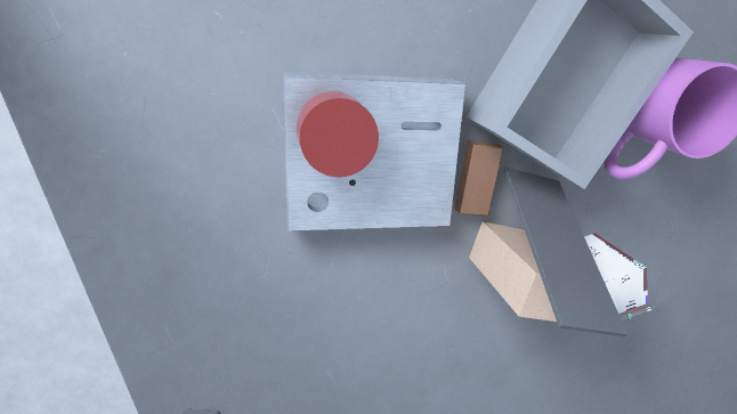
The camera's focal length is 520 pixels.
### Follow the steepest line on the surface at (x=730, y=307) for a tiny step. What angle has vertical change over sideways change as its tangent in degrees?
0

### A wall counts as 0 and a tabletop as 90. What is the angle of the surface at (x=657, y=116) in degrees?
0

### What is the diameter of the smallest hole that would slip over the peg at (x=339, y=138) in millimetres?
54

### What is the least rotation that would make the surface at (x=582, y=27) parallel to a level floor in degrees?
0

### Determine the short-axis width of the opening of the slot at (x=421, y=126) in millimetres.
6

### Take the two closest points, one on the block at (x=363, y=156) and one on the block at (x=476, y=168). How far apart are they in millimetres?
13

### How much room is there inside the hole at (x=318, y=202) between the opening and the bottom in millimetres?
11

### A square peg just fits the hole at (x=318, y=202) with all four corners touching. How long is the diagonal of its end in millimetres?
17

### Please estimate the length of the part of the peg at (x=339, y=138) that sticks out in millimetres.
32

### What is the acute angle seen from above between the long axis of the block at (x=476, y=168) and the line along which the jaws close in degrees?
83

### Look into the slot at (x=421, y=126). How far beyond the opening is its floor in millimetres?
8

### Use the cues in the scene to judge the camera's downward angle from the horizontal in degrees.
67

